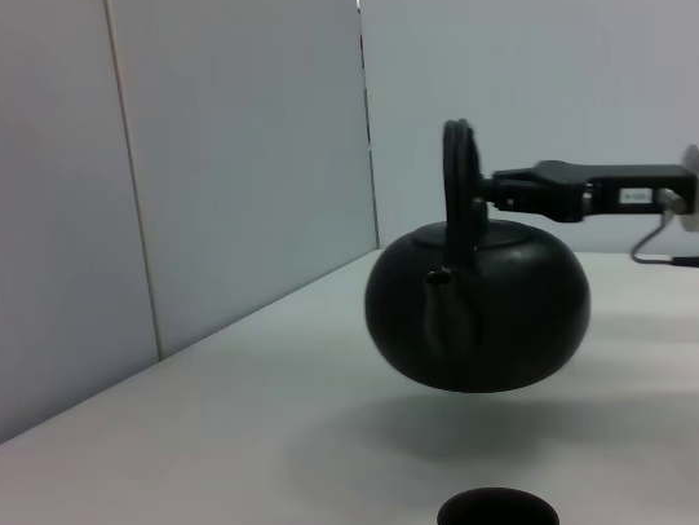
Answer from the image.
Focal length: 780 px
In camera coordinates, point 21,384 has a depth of fifty-six centimetres.
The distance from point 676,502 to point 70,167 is forty-six centimetres.
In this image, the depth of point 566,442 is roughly forty-seven centimetres.
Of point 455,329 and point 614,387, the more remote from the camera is point 614,387.
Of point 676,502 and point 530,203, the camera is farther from point 530,203.
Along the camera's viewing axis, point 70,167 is fifty-nine centimetres out.
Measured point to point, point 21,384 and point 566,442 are thirty-seven centimetres apart.
